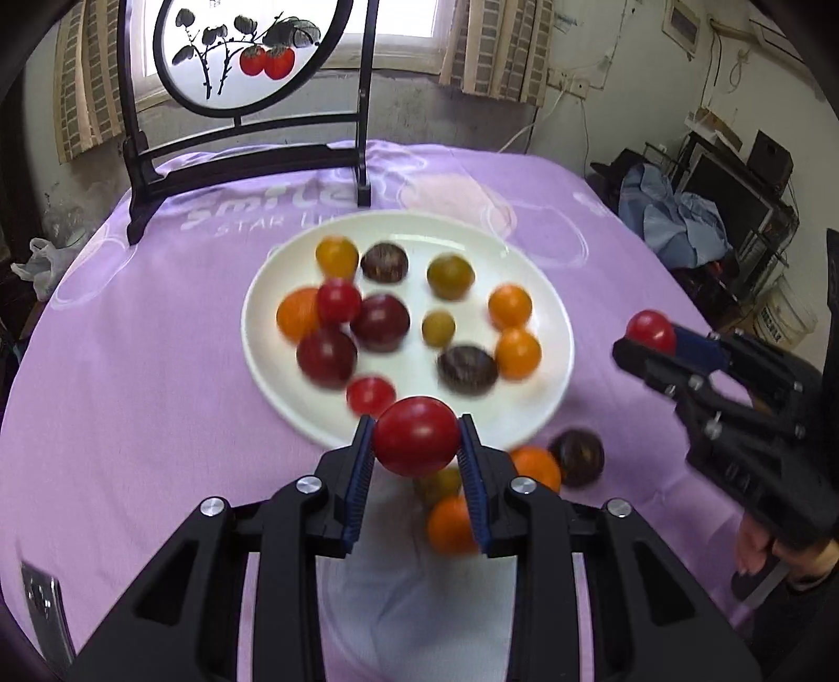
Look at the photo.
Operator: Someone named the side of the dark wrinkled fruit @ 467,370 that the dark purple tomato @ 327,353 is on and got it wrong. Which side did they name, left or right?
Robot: right
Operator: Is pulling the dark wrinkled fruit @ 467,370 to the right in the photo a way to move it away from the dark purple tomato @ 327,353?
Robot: yes
